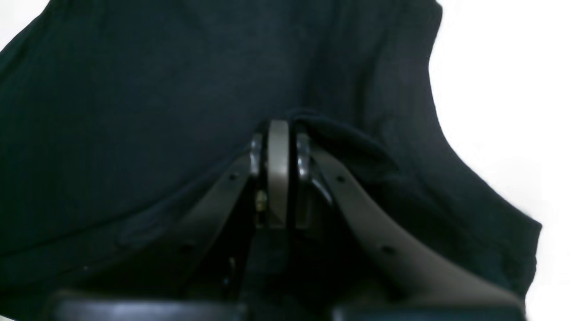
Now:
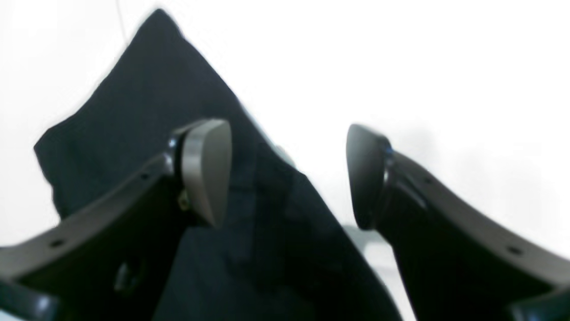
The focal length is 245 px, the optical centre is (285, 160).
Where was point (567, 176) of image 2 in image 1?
out of view
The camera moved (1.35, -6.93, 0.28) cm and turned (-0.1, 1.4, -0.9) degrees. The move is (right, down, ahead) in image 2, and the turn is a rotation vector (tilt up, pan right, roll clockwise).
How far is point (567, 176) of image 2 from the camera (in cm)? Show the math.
Match in image 1: out of view, so can't triangulate
Depth by eye ≈ 15.6 cm
